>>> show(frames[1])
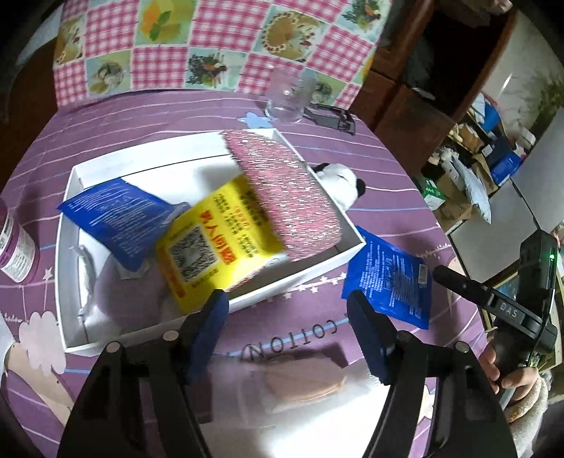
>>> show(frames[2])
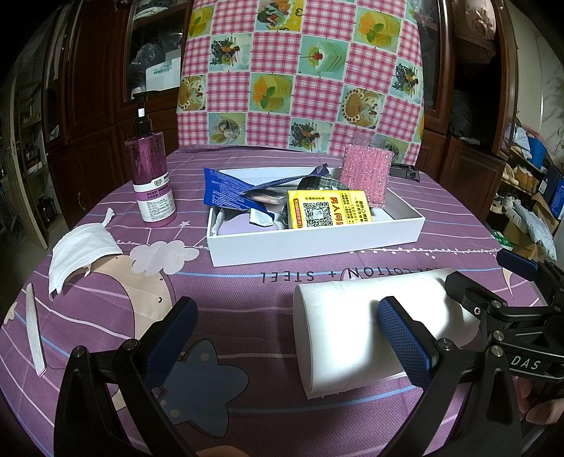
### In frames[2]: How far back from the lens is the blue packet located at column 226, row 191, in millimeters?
Around 274 millimeters

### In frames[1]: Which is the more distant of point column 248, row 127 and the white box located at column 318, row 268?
Point column 248, row 127

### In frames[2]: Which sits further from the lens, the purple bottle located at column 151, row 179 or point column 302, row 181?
Point column 302, row 181

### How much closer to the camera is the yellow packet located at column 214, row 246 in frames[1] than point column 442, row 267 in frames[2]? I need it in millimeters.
83 millimeters

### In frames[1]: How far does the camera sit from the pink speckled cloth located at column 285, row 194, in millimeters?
Around 129 millimeters

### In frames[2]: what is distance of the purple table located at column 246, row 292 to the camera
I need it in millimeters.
Around 193 millimeters

